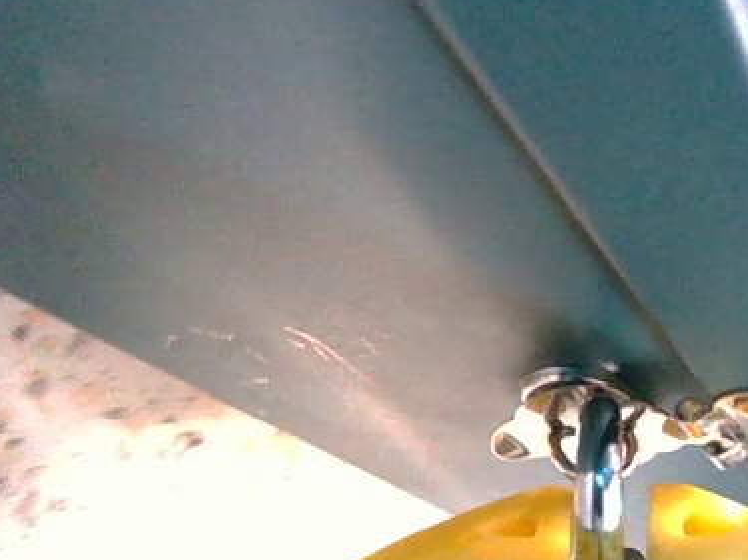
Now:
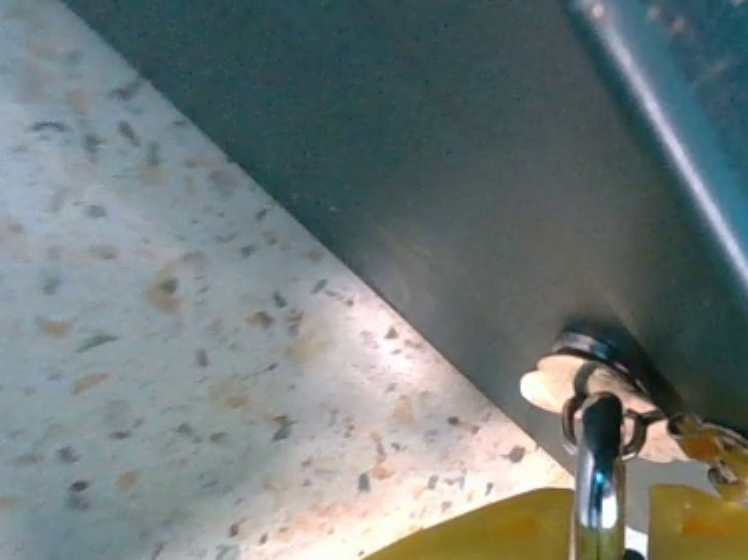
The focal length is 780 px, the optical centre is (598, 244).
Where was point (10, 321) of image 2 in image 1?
out of view
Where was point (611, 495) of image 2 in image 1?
moved
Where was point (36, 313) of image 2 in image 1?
out of view
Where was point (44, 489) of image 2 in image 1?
out of view
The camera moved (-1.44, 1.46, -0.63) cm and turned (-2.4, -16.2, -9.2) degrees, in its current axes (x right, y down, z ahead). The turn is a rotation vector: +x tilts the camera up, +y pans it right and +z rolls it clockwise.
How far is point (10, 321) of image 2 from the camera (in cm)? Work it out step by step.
Same point in image 1: out of view, so can't triangulate
Depth by eye ≈ 8.2 cm
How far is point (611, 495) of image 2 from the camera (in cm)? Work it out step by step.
Same point in image 1: it moved, so can't triangulate
Depth by eye ≈ 7.4 cm
